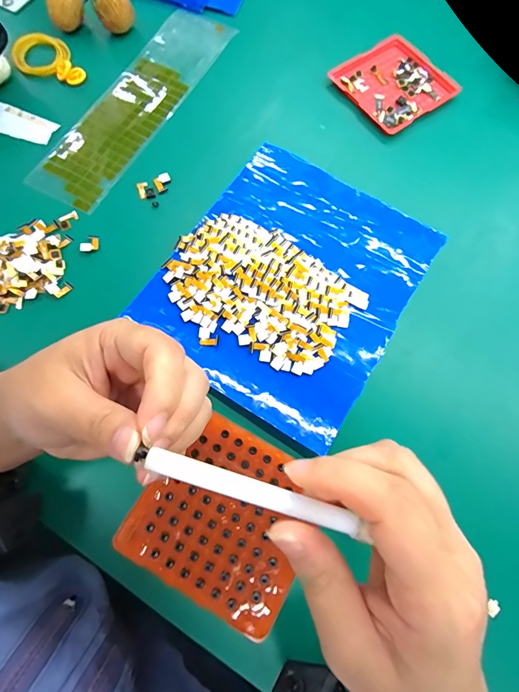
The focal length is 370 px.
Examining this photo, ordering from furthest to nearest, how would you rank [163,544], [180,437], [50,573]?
[50,573]
[163,544]
[180,437]

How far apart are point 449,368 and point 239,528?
211 millimetres

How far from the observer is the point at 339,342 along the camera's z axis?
0.299 metres

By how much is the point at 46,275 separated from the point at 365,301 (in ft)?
0.877

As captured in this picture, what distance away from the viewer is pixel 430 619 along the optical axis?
11.4cm

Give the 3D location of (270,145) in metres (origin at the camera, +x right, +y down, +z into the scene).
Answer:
(0.011, -0.197, 0.360)

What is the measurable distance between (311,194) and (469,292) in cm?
16.7

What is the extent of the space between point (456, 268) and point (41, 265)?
0.357 meters

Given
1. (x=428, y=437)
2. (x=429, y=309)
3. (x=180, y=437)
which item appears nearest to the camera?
(x=180, y=437)

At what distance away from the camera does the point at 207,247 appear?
321 mm

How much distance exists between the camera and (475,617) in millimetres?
115

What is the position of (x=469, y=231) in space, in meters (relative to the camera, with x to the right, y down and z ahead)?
(0.190, -0.103, 0.331)

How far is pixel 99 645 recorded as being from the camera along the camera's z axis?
0.667 feet

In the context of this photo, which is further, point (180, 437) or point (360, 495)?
point (180, 437)

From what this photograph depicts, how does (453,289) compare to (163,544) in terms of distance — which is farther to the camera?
(453,289)

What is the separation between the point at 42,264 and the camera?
1.012 ft

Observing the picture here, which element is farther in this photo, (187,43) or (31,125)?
(187,43)

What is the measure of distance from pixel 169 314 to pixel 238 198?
0.425 feet

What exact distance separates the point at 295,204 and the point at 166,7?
0.287m

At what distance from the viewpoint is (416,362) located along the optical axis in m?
0.298

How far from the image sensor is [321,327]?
0.301 m

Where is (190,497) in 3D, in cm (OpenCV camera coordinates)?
(-3.7, 8.0, 19.4)

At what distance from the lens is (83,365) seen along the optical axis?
0.544 ft
